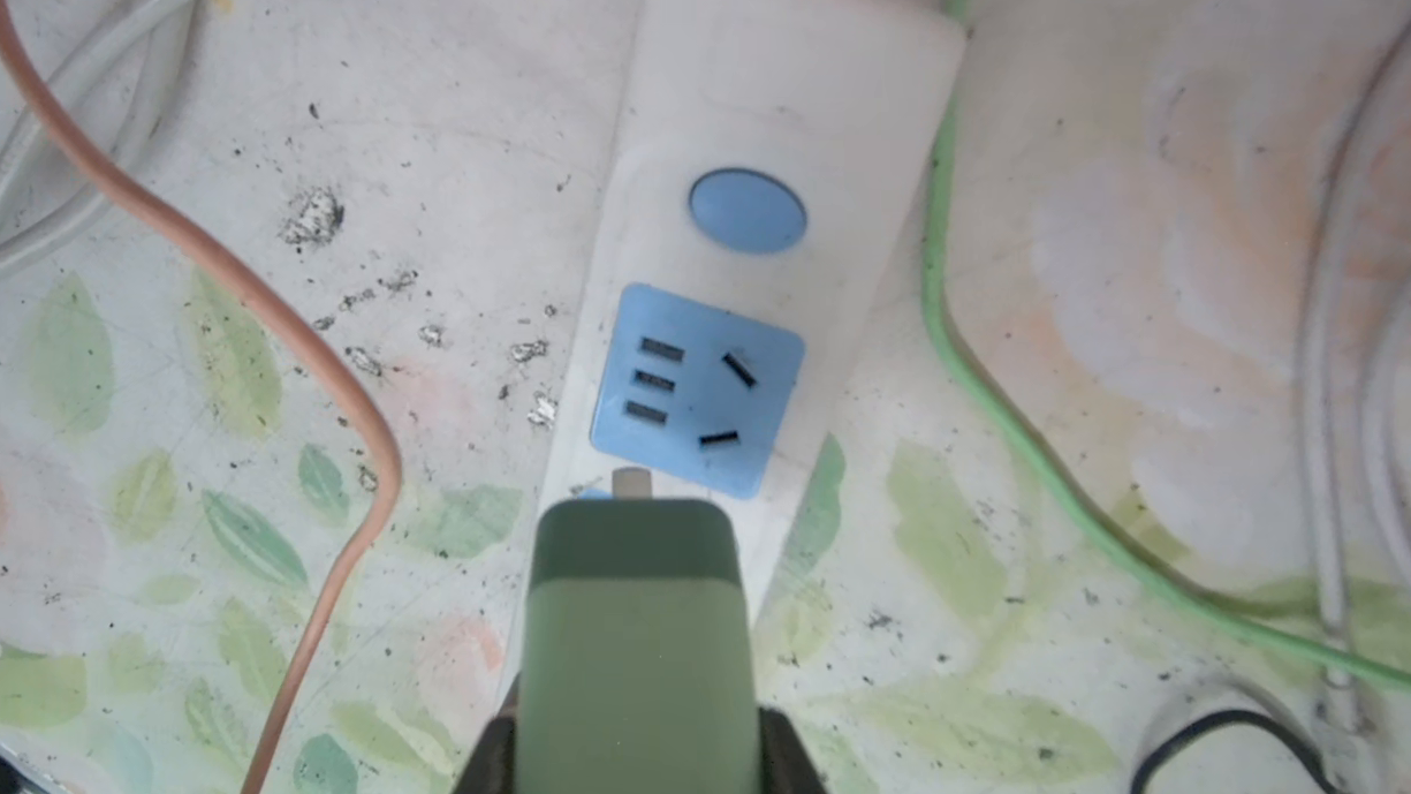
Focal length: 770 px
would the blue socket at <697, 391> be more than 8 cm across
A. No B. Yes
A.
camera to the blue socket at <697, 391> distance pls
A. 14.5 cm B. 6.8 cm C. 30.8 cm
A.
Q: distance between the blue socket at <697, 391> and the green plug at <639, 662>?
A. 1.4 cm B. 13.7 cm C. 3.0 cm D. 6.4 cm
D.
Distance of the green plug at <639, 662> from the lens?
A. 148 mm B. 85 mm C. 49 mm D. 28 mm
B.
